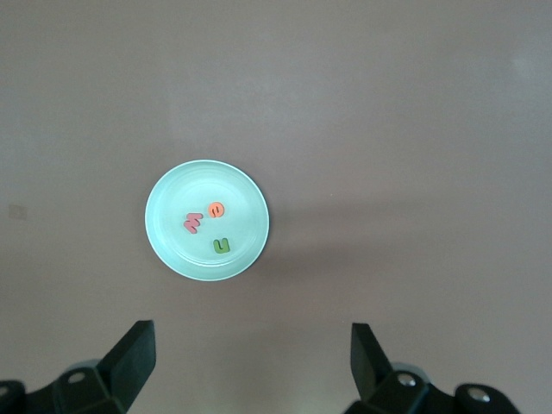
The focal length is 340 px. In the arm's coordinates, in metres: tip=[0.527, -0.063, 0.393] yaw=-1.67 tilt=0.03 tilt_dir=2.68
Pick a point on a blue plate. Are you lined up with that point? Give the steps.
Blue plate: at (205, 209)
Going straight down, the gripper lands at: (272, 209)
Offset right in the image ≈ -0.110 m
Offset up in the image ≈ 0.003 m
Image right, in the arm's axes = (cos(yaw), sin(yaw)) = (cos(-1.67), sin(-1.67)) = (-0.099, -0.995)
Image up, in the arm's axes = (-sin(yaw), cos(yaw)) = (0.995, -0.099)
Move = offset right × image right + offset up × image up = -0.110 × (-0.099, -0.995) + 0.003 × (0.995, -0.099) = (0.014, 0.109) m
Target = tip + move = (0.527, -0.063) + (0.014, 0.109) = (0.541, 0.046) m
Length of the move = √(0.014² + 0.109²) = 0.110 m
Lined up (within 0.02 m)? 0.110 ≥ 0.02, so no
